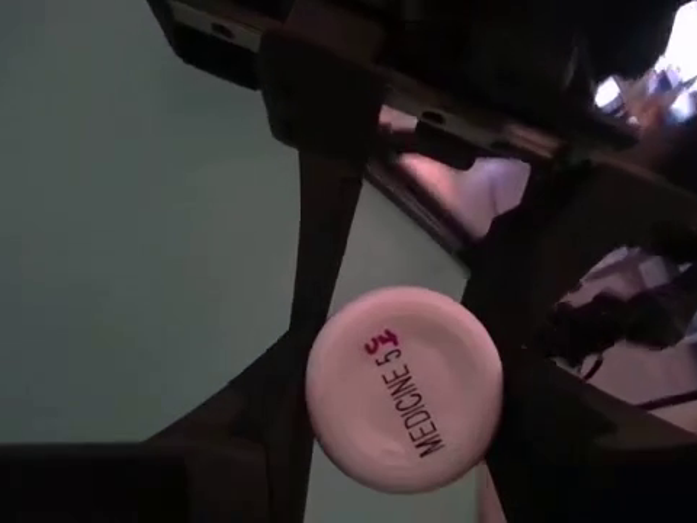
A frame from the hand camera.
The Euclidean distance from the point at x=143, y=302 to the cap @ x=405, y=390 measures 0.218 m.
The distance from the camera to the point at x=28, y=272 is 0.224 m.
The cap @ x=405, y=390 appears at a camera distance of 0.079 m.
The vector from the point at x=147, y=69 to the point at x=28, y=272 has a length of 0.181 m.
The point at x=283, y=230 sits 0.366 m from the camera.
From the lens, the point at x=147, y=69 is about 0.335 m away.
